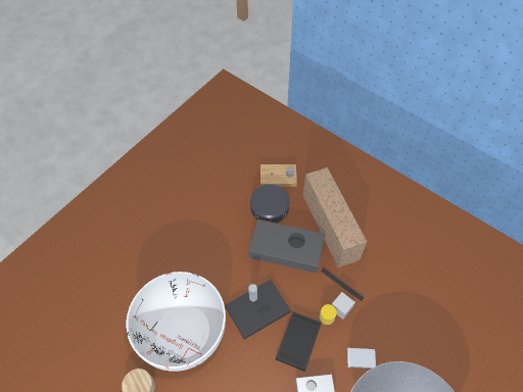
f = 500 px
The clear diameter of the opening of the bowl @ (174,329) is 17 cm.
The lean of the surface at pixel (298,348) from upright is 90 degrees.
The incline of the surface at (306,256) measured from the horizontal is 0 degrees.
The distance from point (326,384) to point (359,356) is 9 cm.
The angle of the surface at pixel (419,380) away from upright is 27 degrees.
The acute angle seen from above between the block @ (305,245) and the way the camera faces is 75 degrees.
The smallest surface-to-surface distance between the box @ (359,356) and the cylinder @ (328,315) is 5 cm.
